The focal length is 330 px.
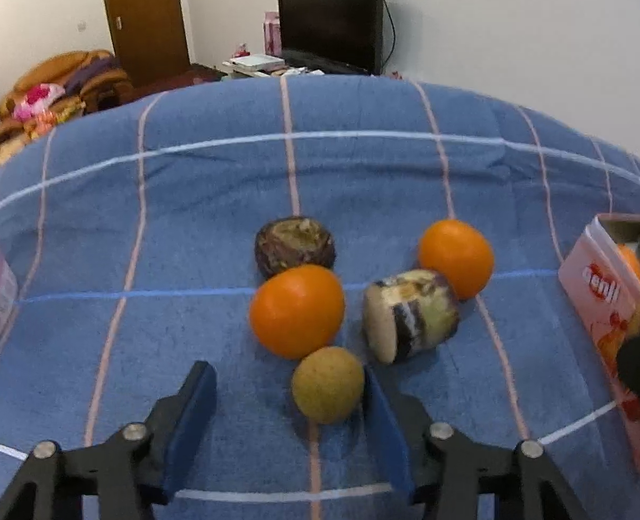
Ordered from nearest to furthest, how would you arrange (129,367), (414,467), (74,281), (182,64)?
(414,467), (129,367), (74,281), (182,64)

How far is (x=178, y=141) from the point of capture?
0.561 ft

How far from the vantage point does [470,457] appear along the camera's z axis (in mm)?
62

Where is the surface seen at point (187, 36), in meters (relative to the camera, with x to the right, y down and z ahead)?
(-1.579, -2.906, 3.168)

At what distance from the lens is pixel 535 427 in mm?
105

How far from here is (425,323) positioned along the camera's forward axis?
0.110m

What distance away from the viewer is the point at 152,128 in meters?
0.170

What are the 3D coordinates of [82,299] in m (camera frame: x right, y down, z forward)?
(-0.126, 0.019, 0.138)

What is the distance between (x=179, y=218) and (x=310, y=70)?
163.5 cm

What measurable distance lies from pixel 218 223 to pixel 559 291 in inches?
8.14

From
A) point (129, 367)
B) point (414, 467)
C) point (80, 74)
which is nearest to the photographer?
point (414, 467)

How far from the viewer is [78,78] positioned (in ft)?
6.757

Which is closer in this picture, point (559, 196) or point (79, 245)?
point (79, 245)

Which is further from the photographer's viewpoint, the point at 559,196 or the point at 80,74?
the point at 80,74

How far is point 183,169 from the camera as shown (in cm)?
17.1

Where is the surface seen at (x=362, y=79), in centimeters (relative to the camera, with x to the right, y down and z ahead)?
(3.0, -12.0, 19.0)

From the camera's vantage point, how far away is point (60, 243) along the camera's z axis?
162 millimetres

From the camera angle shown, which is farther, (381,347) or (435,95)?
(435,95)

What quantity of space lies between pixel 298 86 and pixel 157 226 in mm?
121

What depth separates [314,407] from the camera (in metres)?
0.100

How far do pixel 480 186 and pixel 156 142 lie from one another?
19.9 centimetres

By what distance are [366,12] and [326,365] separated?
148.4 centimetres

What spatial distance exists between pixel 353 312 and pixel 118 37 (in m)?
4.170
